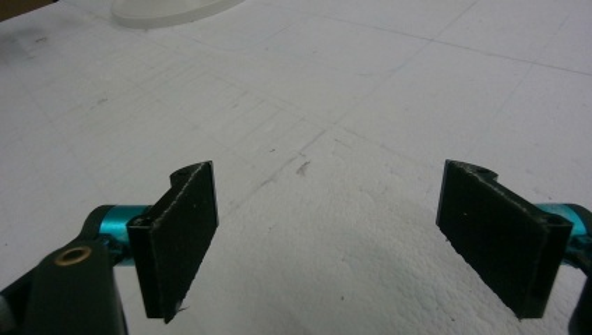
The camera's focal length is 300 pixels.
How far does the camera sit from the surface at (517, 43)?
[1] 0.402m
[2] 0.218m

2

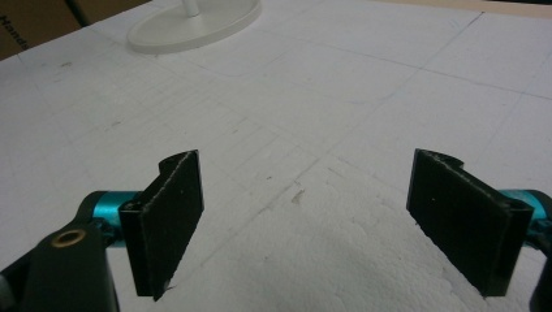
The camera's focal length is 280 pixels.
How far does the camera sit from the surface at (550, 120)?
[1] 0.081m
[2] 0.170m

2

